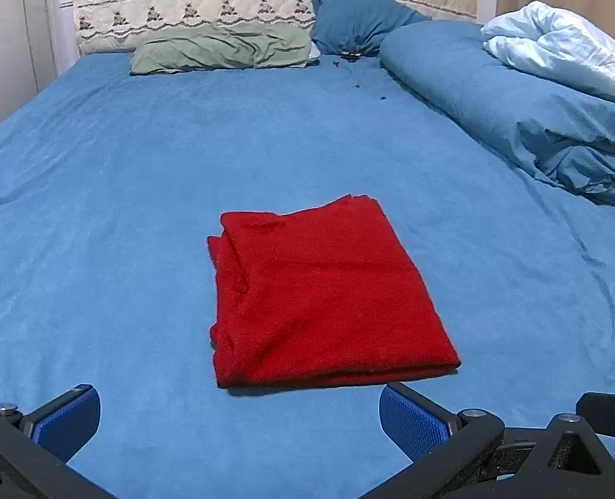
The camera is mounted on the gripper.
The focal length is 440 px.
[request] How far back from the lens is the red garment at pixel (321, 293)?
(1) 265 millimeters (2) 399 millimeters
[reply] (2)
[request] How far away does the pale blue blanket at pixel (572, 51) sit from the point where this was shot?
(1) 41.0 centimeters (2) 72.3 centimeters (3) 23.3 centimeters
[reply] (2)
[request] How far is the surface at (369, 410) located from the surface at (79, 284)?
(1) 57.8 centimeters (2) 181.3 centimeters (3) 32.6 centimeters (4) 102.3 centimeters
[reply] (3)
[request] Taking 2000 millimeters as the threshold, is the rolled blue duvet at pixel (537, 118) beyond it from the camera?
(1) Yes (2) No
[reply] (2)
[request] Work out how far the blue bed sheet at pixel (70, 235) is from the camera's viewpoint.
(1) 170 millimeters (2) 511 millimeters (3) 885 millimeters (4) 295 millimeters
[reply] (2)
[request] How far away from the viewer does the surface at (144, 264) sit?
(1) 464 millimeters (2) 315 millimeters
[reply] (1)
